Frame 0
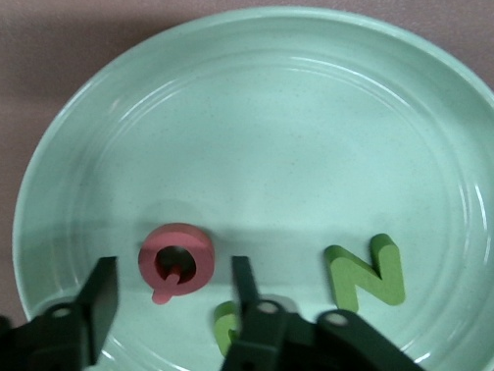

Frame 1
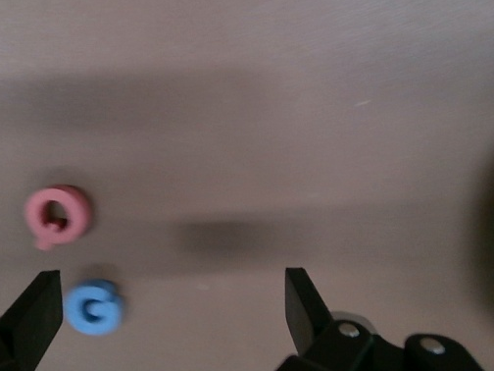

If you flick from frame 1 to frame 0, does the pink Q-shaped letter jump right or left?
right

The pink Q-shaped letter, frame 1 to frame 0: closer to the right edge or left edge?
right edge

